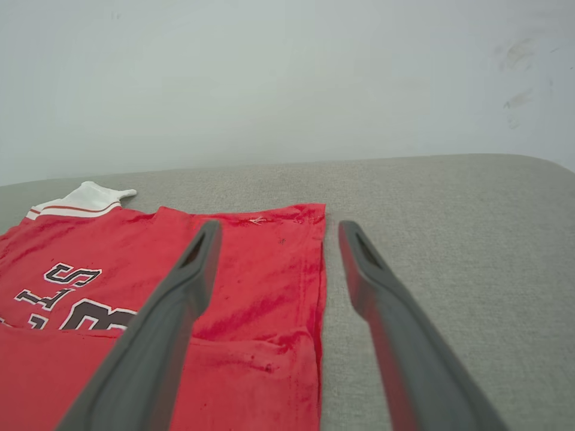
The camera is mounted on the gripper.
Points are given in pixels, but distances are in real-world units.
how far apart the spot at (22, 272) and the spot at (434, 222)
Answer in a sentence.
The estimated distance from the spot at (434, 222) to the spot at (22, 272) is 45.3 cm.
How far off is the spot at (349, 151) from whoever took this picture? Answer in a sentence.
The z-distance from the camera to the spot at (349, 151) is 64.4 cm.
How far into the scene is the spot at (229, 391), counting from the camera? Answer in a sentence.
Along the camera's viewing axis, the spot at (229, 391) is 19.7 cm out.
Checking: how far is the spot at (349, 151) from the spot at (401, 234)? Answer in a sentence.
A string stretched from the spot at (349, 151) to the spot at (401, 234) would measure 38.1 cm.
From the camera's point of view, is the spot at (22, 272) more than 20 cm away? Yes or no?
Yes
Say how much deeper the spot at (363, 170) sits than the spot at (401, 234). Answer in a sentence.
The distance from the camera to the spot at (363, 170) exceeds that to the spot at (401, 234) by 12.8 cm.
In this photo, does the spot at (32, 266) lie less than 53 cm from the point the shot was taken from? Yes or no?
Yes
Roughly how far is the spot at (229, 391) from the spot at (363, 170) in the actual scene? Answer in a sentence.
Measured point to point, the spot at (229, 391) and the spot at (363, 170) are 33.3 cm apart.
